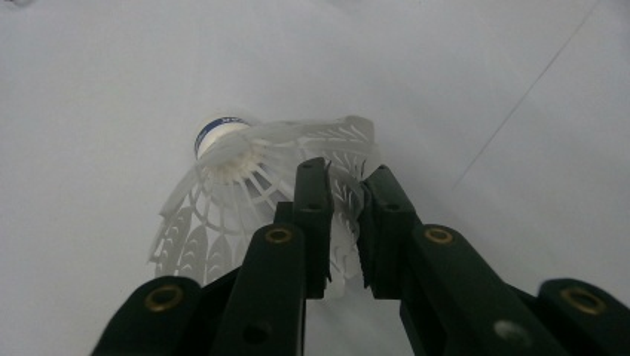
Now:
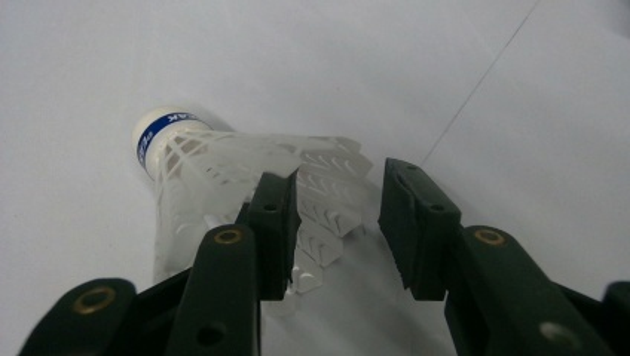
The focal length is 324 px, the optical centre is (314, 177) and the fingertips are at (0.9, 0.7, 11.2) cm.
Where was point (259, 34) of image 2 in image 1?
[309, 53]
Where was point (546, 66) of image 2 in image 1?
[574, 98]
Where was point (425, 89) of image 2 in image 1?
[461, 114]
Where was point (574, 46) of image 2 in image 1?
[601, 81]
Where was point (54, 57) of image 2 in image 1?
[121, 64]
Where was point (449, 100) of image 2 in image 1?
[483, 125]
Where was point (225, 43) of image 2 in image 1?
[278, 60]
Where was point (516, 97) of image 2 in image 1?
[545, 126]
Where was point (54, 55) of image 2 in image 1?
[121, 62]
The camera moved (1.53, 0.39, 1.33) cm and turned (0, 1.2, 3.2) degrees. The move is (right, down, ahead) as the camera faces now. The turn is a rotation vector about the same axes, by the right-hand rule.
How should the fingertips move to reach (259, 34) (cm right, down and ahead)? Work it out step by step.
Match in image 1: (309, 53)
Lens distortion: small
Without the rotation = (309, 53) rotated by (0, -1.2, -3.2) degrees = (295, 54)
Parallax in x = 295 − 259 = 36 px
Pixels from centre = 295 − 314 = -19 px
Depth = (focal length × move right − pixels from centre × move ahead) / parallax = (324 × 1.53 − (-19) × 1.33) / 36 = (495.72 − (-25.27)) / 36 = 520.99 / 36 = 14.5 cm
Right of the camera = (x − centre x) × depth / focal length = (259 − 314) × 14.5 / 324 = -2.5 cm
Down from the camera = (y − centre y) × depth / focal length = (34 − 177) × 14.5 / 324 = -6.4 cm
Offset = (right, down, depth) − fingertips = (-2.5, -6.4, 14.5) − (0.9, 0.7, 11.2) = (-3.4, -7.1, 3.3) cm
Between the fingers? no
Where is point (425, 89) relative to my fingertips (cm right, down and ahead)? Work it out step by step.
Match in image 1: (461, 114)
Lens distortion: small
Without the rotation = (461, 114) rotated by (0, -1.2, -3.2) degrees = (449, 107)
Parallax in x = 449 − 425 = 24 px
Pixels from centre = 449 − 314 = 135 px
Depth = (focal length × move right − pixels from centre × move ahead) / parallax = (324 × 1.53 − 135 × 1.33) / 24 = (495.72 − 179.55) / 24 = 316.17 / 24 = 13.2 cm
Right of the camera = (x − centre x) × depth / focal length = (425 − 314) × 13.2 / 324 = 4.5 cm
Down from the camera = (y − centre y) × depth / focal length = (89 − 177) × 13.2 / 324 = -3.6 cm
Offset = (right, down, depth) − fingertips = (4.5, -3.6, 13.2) − (0.9, 0.7, 11.2) = (3.6, -4.3, 2.0) cm
Between the fingers? no
